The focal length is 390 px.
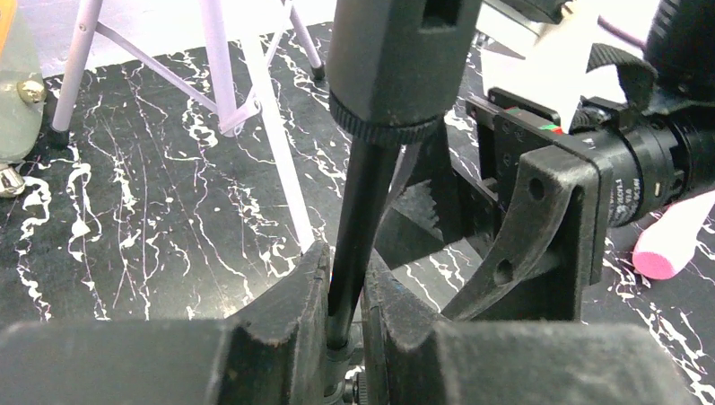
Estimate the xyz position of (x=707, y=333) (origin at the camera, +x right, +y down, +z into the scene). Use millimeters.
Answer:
(333, 125, 368)

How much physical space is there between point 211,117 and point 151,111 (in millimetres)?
71

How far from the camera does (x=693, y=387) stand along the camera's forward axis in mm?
333

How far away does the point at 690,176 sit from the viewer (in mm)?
170

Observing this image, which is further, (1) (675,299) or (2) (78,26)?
(1) (675,299)

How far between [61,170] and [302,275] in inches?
15.84

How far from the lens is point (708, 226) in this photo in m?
0.458

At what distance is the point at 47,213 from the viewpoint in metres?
0.354

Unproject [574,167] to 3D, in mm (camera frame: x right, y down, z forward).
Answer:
(66, -11, 118)

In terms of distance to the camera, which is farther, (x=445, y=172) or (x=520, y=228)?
(x=445, y=172)

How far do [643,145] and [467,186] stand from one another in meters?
0.081

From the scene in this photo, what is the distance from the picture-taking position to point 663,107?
16.8 cm

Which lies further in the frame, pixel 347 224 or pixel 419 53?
pixel 347 224

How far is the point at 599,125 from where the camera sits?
172 millimetres

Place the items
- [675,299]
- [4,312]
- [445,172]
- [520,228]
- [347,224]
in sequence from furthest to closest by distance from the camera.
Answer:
[675,299] > [4,312] > [445,172] > [520,228] > [347,224]

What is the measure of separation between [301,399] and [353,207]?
0.139ft

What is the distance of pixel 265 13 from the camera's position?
0.593m

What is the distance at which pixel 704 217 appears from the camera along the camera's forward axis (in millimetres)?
436

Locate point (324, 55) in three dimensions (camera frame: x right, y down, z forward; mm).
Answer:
(-50, -220, 581)

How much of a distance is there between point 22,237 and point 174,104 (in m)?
0.215

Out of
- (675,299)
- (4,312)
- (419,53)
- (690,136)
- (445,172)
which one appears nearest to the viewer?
(419,53)

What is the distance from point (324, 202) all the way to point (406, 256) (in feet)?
0.591

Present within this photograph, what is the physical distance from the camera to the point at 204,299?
32.4 cm
